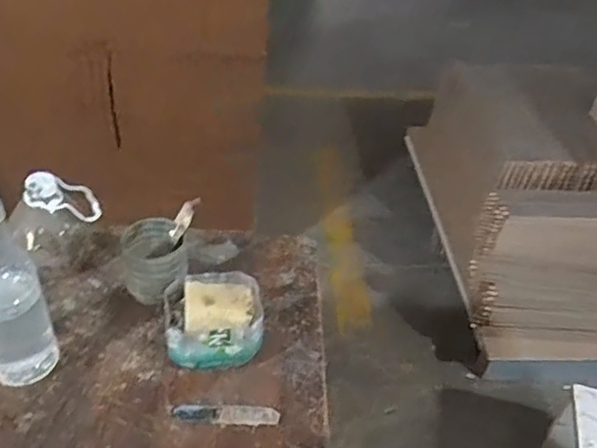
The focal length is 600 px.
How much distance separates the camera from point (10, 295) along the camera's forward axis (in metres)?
0.539

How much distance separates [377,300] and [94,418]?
1.197m

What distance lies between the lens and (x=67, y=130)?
5.295 feet

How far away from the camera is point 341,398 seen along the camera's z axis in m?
1.441

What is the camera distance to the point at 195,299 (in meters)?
0.593

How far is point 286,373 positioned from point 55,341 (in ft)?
0.792

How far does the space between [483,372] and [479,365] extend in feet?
0.069

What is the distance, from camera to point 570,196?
56.17 inches

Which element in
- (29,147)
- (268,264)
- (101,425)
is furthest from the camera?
(29,147)

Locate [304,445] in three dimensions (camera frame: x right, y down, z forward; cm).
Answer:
(0.5, 20.9, 56.3)

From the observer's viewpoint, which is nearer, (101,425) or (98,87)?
(101,425)

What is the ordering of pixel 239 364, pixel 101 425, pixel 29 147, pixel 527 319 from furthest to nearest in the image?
pixel 29 147 → pixel 527 319 → pixel 239 364 → pixel 101 425

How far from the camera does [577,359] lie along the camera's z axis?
4.781ft

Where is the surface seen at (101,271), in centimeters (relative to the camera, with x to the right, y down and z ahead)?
(-23.7, 5.7, 72.5)

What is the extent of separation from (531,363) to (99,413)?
1.182m

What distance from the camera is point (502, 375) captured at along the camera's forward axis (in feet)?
4.839

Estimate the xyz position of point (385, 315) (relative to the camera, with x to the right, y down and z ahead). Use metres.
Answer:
(0.245, 0.257, 1.677)

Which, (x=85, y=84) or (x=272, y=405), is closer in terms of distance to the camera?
(x=272, y=405)

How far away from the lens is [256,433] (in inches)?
22.28

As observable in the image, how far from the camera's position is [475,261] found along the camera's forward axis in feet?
4.714

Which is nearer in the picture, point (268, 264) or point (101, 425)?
point (101, 425)

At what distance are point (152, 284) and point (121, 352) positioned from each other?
79mm

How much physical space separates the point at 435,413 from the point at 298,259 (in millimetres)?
865
